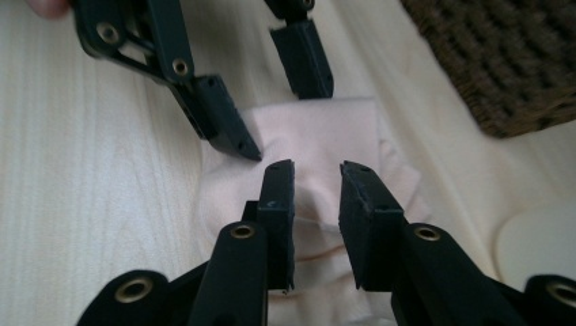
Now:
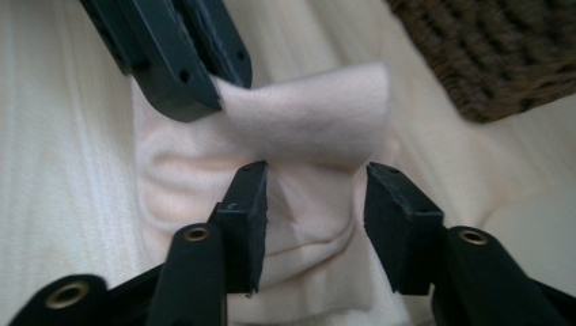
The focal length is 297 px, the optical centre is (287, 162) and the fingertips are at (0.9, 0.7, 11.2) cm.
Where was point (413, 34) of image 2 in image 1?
[439, 55]
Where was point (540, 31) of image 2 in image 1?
[557, 59]
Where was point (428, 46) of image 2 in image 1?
[453, 67]
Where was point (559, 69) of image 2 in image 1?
[573, 93]
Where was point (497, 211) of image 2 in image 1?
[512, 218]
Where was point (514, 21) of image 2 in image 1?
[533, 48]
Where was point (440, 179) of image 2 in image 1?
[460, 188]
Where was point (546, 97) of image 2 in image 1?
[562, 117]
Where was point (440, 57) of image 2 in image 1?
[465, 77]
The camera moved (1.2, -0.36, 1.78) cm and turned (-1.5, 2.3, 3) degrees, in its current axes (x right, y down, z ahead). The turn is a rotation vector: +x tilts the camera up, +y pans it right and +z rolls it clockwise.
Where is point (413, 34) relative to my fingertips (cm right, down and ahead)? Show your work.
Match in image 1: (439, 55)
Lens distortion: small
Without the rotation = (439, 55) rotated by (1.5, -2.3, -3) degrees = (420, 41)
Disparity in x = 420 − 413 = 7 px, too small to triangulate
Estimated depth ≈ 16.7 cm
Right of the camera = (x − centre x) × depth / focal length = (413 − 287) × 16.7 / 297 = 7.1 cm
Down from the camera = (y − centre y) × depth / focal length = (34 − 162) × 16.7 / 297 = -7.2 cm
From the fingertips = (right, down, depth) − fingertips = (7.1, -7.2, 16.7) − (0.9, 0.7, 11.2) = (6.2, -7.9, 5.5) cm
Would closing now pinch that exact spot? no
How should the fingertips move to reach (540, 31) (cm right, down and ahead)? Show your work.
Match in image 1: (557, 59)
Lens distortion: small
Without the rotation = (557, 59) rotated by (1.5, -2.3, -3) degrees = (533, 41)
Disparity in y = 41 − 31 = 10 px
Pixels from centre = 41 − 162 = -121 px
Depth = (focal length × move down − pixels from centre × move ahead) / disparity = (297 × (-0.36) − (-121) × 1.78) / 10 = (-106.92 − (-215.38)) / 10 = 108.46 / 10 = 10.8 cm
Right of the camera = (x − centre x) × depth / focal length = (540 − 287) × 10.8 / 297 = 9.2 cm
Down from the camera = (y − centre y) × depth / focal length = (31 − 162) × 10.8 / 297 = -4.8 cm
From the fingertips = (right, down, depth) − fingertips = (9.2, -4.8, 10.8) − (0.9, 0.7, 11.2) = (8.3, -5.5, -0.4) cm
Would closing now pinch that exact spot? no
